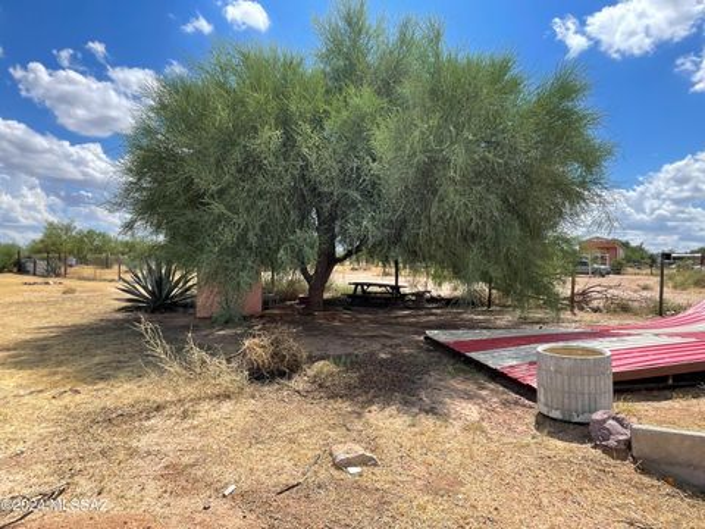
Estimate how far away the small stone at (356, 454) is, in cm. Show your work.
Edge pixels: (331, 459), (374, 455)
Physical size ≈ 33.9 cm
Size in the image = √((374 − 331)² + (459 − 455)²) = 43 px
Focal length ≈ 540 px
Distance = focal length × physical size / size in the image = 540 × 33.9 / 43 = 425.7 cm
